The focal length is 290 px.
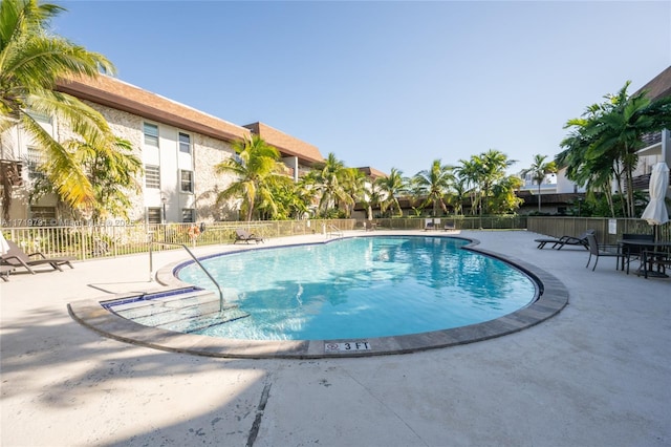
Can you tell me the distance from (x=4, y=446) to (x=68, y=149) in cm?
1465

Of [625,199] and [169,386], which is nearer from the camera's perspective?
[169,386]

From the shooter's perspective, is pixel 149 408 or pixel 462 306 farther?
pixel 462 306

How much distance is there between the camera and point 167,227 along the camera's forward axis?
47.0ft

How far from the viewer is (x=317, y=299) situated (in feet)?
24.0

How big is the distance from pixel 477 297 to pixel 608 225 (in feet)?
32.4

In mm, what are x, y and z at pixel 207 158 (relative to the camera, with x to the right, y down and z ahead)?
(-9273, -4656, 20812)

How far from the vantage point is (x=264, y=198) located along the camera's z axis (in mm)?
21000

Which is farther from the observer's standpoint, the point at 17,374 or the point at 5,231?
the point at 5,231

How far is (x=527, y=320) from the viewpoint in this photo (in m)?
4.22

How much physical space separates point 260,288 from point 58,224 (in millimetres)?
11803

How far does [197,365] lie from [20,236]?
11.7 m

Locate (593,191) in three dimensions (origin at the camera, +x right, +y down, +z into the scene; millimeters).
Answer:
(17512, -2167, 19531)

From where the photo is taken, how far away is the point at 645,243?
6828 millimetres

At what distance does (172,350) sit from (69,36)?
33.9 feet

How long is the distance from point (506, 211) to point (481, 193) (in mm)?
3365

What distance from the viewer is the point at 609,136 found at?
1244cm

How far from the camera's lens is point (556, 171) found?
121 feet

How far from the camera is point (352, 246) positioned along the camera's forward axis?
1839 centimetres

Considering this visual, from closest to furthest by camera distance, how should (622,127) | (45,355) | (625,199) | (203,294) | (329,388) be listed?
(329,388) < (45,355) < (203,294) < (622,127) < (625,199)

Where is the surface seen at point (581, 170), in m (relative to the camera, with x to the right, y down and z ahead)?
(13.51, -2.91, 15.84)

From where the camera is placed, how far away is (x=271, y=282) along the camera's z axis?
8.88m

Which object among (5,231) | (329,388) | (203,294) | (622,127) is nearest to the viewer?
(329,388)
